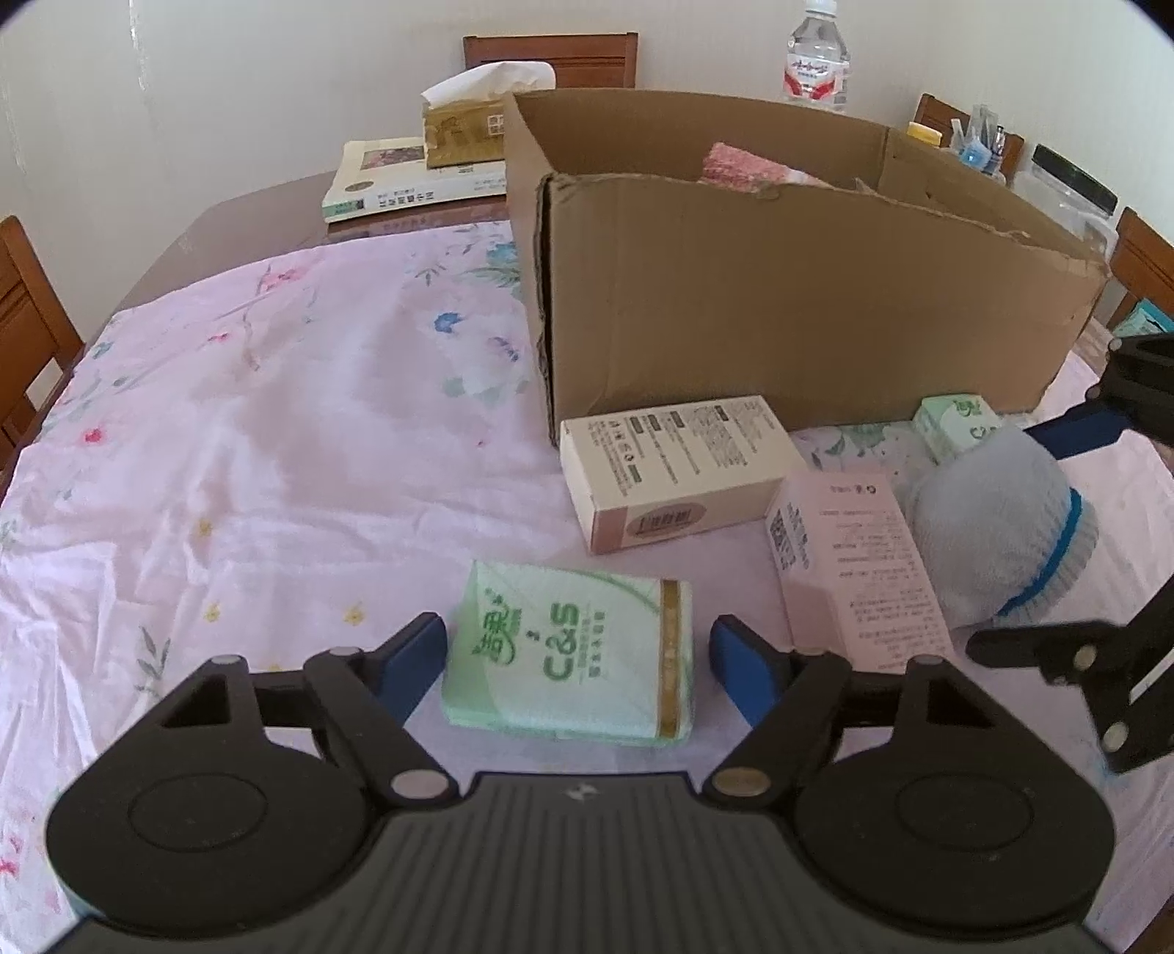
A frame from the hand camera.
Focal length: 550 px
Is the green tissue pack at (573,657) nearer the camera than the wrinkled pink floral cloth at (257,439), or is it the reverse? green tissue pack
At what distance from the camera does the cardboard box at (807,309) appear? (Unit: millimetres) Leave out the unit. 168
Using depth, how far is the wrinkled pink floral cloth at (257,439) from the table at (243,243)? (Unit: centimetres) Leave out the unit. 30.4
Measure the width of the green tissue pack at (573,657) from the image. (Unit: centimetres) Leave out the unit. 6.3
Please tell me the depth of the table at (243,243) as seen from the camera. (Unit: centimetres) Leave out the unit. 37.8
